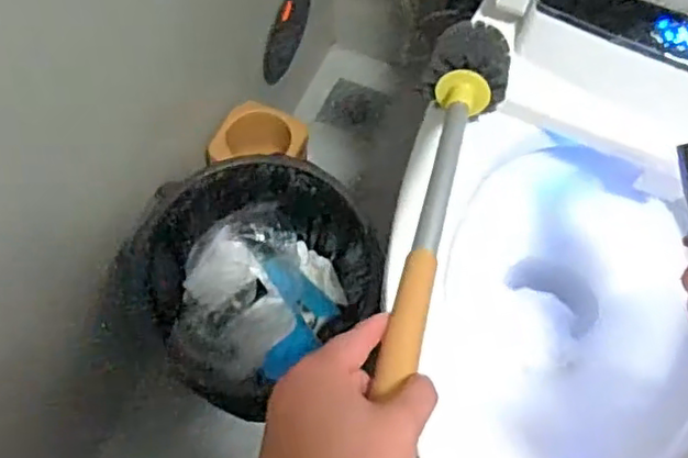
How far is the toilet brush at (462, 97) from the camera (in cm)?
53.9
